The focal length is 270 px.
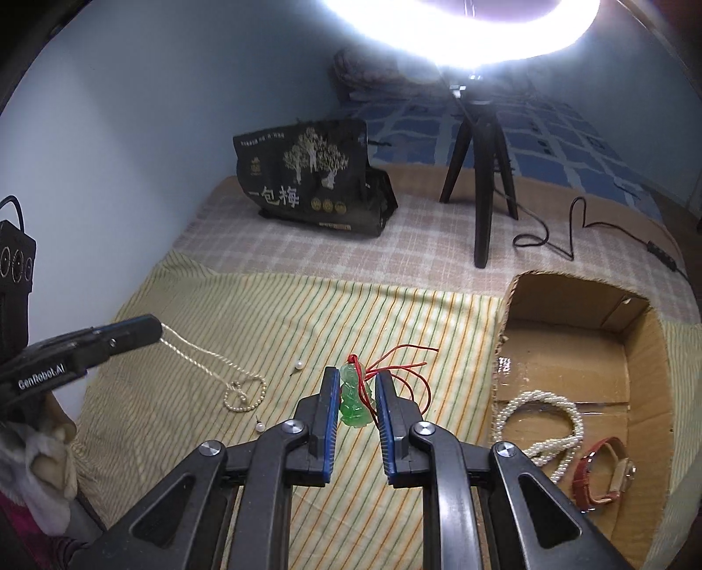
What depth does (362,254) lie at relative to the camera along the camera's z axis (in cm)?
31.9

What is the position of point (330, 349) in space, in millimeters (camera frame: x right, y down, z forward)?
(-22, 42, 256)

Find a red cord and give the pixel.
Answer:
(407, 368)

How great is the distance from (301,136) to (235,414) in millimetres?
320

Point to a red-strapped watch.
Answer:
[607,469]

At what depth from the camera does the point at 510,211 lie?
30.9 centimetres

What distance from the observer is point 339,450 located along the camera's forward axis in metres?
0.199

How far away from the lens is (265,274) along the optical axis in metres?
0.331

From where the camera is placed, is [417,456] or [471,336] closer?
[417,456]

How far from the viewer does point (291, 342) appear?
0.269 m

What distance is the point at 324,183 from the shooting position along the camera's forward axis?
30.4cm

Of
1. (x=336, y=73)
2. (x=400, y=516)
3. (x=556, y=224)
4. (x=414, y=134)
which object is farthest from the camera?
(x=336, y=73)

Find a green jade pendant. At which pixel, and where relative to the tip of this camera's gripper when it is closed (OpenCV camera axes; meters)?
(353, 399), offset (-0.001, 0.007, -0.010)

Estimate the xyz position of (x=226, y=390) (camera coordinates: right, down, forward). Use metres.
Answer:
(-0.133, 0.090, 0.252)

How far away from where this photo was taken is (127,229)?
0.356 metres

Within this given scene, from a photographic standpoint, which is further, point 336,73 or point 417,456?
point 336,73

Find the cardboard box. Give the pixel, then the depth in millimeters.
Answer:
(570, 342), 191 millimeters

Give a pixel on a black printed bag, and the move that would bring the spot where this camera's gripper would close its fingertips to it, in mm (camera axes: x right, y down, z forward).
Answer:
(311, 184), offset (-53, -187, 184)

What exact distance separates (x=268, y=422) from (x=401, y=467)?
193mm

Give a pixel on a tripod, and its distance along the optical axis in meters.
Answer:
[480,175], 0.228 meters

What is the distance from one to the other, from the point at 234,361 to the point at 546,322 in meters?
0.320

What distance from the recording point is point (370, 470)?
7.27 inches

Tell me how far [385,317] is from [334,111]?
0.923 m
